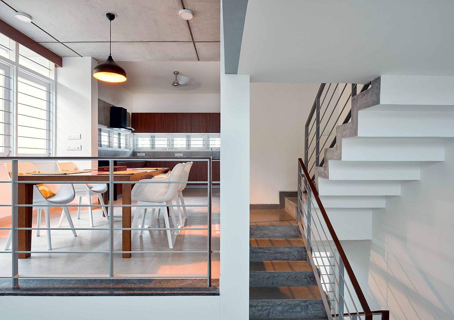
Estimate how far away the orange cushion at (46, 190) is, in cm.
268.0
